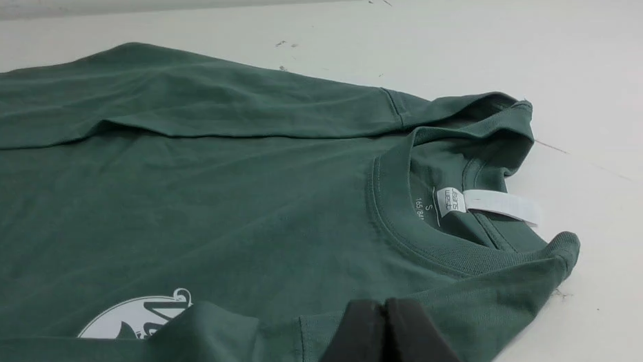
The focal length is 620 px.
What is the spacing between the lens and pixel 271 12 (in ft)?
2.24

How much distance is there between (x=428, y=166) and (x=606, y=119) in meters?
0.16

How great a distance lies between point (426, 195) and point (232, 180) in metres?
0.13

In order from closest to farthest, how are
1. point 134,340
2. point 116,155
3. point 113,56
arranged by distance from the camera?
point 134,340 → point 116,155 → point 113,56

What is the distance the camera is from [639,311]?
0.31m

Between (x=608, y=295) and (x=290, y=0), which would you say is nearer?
(x=608, y=295)

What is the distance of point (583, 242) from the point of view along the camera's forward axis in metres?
0.36

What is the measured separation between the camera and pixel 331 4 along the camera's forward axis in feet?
2.28

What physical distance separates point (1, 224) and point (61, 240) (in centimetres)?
4.2

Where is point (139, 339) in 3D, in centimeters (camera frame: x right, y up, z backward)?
(-8.7, -7.6, -30.5)

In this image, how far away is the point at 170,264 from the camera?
0.35 meters

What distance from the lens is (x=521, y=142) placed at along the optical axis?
395mm

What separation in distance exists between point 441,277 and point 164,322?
144mm

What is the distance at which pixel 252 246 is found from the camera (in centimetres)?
35.7

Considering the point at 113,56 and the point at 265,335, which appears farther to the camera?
the point at 113,56

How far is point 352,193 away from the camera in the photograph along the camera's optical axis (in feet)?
1.30

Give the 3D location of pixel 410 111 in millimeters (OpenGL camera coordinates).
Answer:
(68, 53, -472)

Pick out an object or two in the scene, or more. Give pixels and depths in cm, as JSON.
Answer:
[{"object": "white neck tag", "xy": [502, 205], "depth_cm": 37.7}]
